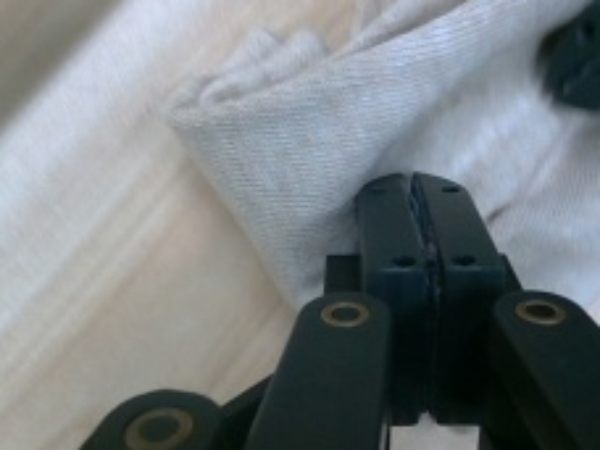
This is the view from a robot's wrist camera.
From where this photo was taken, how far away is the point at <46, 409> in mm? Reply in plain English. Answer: Its depth is about 108 mm.
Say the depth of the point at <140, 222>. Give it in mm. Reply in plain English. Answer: It's 110 mm away.
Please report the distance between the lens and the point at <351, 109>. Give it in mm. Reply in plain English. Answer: 83 mm.
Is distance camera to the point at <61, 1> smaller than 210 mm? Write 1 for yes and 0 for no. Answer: 1
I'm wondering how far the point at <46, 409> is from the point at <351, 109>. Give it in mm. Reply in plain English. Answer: Best guess: 77 mm.
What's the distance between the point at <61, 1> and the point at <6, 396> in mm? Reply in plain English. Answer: My estimate is 71 mm.
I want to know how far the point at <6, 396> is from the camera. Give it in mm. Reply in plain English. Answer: Depth: 107 mm.
